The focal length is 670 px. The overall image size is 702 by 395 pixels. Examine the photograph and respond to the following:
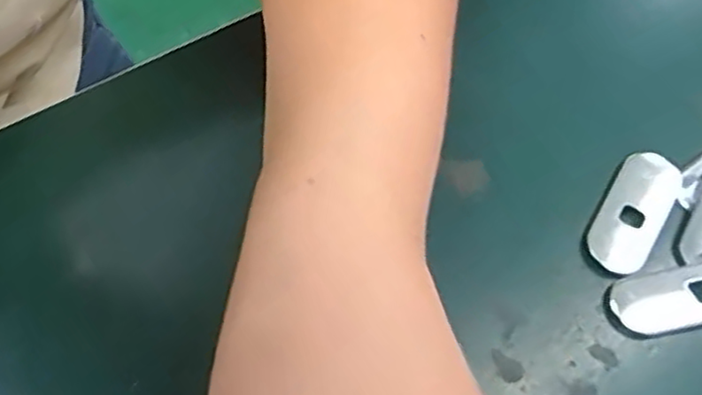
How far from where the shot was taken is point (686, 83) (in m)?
0.382

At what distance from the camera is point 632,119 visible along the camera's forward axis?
15.93 inches

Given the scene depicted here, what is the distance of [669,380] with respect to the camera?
0.790 ft

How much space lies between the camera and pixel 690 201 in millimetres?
266

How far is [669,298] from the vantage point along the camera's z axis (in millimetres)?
246

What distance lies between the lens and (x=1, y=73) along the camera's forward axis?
0.279 metres

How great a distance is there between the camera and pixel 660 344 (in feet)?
0.799

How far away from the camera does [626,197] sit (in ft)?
0.851

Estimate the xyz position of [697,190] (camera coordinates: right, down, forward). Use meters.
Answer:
(0.119, -0.004, 0.268)

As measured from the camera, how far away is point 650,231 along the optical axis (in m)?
0.256
